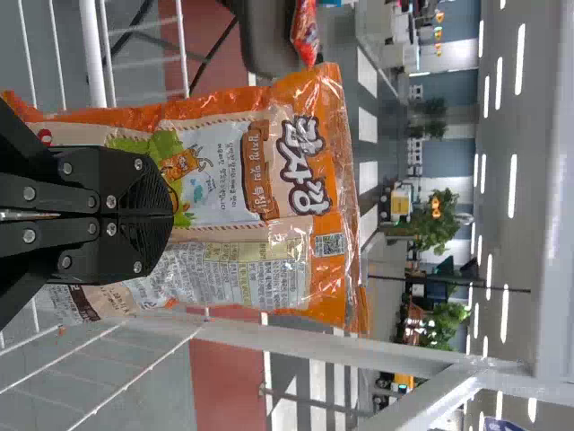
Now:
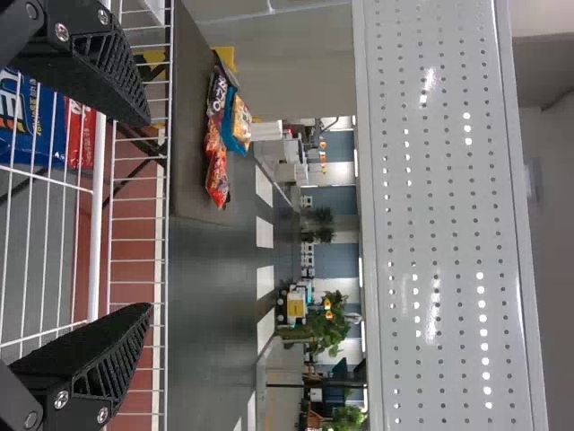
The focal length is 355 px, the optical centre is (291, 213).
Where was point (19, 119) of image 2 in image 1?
out of view
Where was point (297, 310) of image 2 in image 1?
[401, 207]
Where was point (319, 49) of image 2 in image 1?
out of view
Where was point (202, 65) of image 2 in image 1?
out of view
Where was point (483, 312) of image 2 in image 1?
out of view
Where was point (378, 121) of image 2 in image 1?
out of view
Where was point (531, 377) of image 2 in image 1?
out of view
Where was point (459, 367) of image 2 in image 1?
out of view
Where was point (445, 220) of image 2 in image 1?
out of view
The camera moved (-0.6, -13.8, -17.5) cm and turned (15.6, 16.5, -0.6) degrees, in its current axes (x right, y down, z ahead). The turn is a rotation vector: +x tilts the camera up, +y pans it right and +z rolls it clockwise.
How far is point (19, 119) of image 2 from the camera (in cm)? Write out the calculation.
In image 1: out of view, so can't triangulate
Depth by eye ≈ 40.2 cm
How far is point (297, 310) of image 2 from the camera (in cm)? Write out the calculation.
In image 1: (401, 207)
Lens distortion: small
Without the rotation = (401, 207) rotated by (-15.6, -16.5, 0.6) degrees = (296, 305)
Disparity in y = 305 − 310 = -5 px, too small to triangulate
Depth by eye ≈ 754.8 cm
